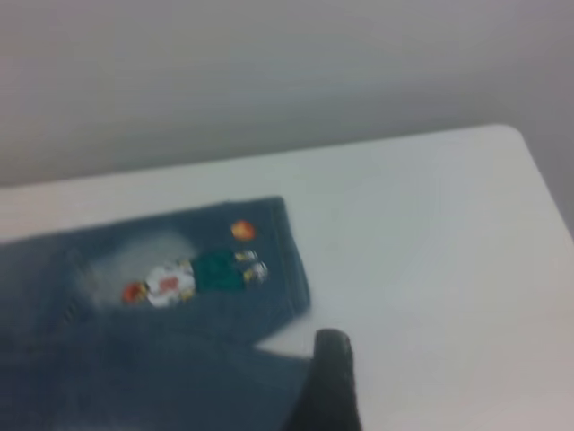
**Is the point at (x=433, y=243) out past 900 millimeters from the camera? (Y/N)**
N.

**What's the camera's distance to the point at (x=379, y=179)? Use a full sentence.**
The estimated depth of the point at (x=379, y=179) from the camera is 714 millimeters.

**Depth to the point at (x=461, y=150), please. Use a full sentence.**
The range from the camera to the point at (x=461, y=150) is 725 millimeters.

**Say which is nearer to the lens: the point at (x=98, y=389) or the point at (x=428, y=215). Use a full sentence.**
Looking at the point at (x=98, y=389) and the point at (x=428, y=215), what sits nearer the lens is the point at (x=98, y=389).

**How far away from the viewer does the point at (x=147, y=226) sit? Use a full sentence.**
In camera coordinates, the point at (x=147, y=226) has a depth of 706 millimeters.

**Let me check the distance from the point at (x=147, y=226) to the point at (x=37, y=327). Use a full sentence.**
The point at (x=147, y=226) and the point at (x=37, y=327) are 173 millimeters apart.

**How far is the point at (x=428, y=215) located from the point at (x=433, y=243)? Use a full sentence.**
The direct distance between the point at (x=428, y=215) and the point at (x=433, y=243) works out to 45 millimeters.

**In this picture, how far from the camera is the point at (x=37, y=327)? Use a full sentence.**
The estimated depth of the point at (x=37, y=327) from the camera is 634 millimeters.

